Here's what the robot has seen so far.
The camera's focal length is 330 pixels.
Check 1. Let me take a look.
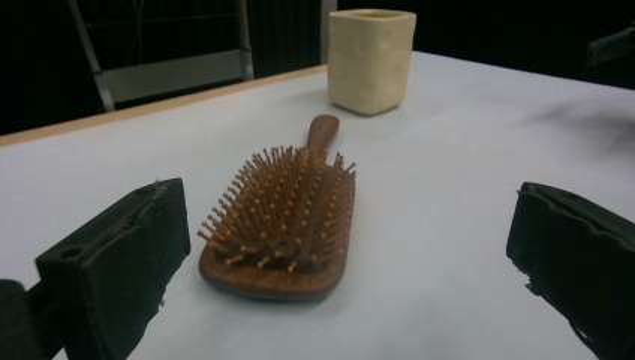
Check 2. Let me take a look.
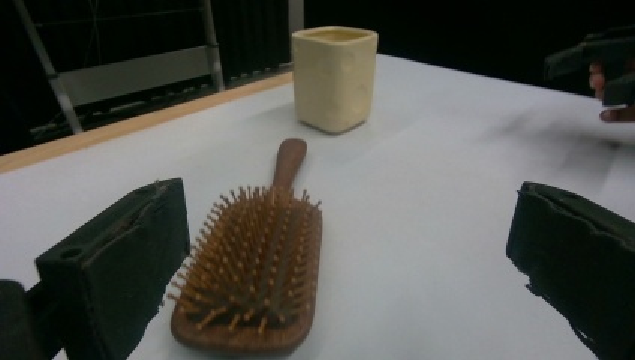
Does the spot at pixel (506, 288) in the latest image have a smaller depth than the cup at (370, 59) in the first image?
Yes
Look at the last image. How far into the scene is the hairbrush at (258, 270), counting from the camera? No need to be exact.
About 19 centimeters
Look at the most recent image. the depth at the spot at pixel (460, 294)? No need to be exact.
About 22 centimeters
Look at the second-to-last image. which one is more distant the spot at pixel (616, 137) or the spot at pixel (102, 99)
The spot at pixel (102, 99)
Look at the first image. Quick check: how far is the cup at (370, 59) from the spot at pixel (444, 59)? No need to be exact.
About 37 centimeters
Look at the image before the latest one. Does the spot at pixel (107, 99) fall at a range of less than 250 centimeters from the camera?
Yes
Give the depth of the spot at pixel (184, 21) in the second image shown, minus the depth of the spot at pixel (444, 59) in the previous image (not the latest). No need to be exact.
98 centimeters
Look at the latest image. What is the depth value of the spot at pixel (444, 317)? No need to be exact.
About 20 centimeters
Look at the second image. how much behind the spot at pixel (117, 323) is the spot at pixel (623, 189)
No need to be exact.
About 26 centimeters
